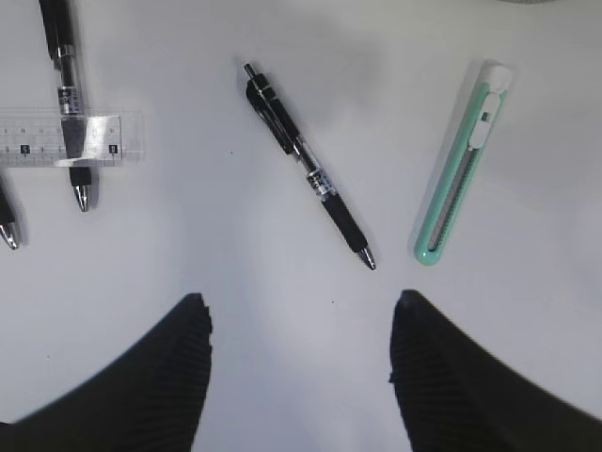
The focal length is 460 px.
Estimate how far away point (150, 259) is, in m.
0.29
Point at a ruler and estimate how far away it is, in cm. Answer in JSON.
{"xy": [38, 140], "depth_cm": 27.1}
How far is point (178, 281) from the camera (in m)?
0.29
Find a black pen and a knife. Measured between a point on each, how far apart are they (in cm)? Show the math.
Black pen: pixel (306, 165), depth ≈ 28.0 cm
Knife: pixel (461, 180), depth ≈ 28.5 cm
Gap across the image ≈ 9.6 cm
Depth gap = 28.5 - 28.0 = 0.5 cm
Straight-line distance = √(gap across the image² + depth gap²) = √(9.6² + 0.5²) = 9.6 cm
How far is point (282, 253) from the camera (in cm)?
29.4
